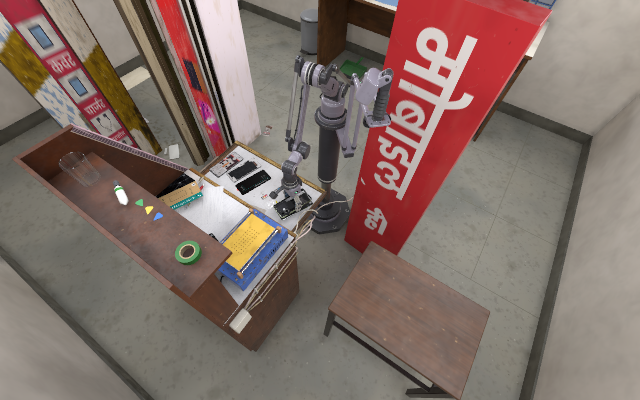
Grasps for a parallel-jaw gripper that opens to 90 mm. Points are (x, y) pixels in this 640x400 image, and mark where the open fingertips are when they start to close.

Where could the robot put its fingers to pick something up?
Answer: [[175, 264], [202, 243]]

